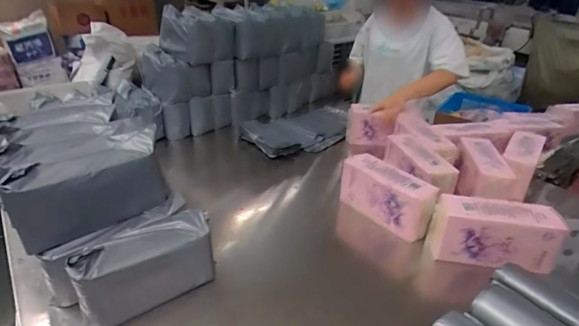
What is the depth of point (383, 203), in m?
0.919
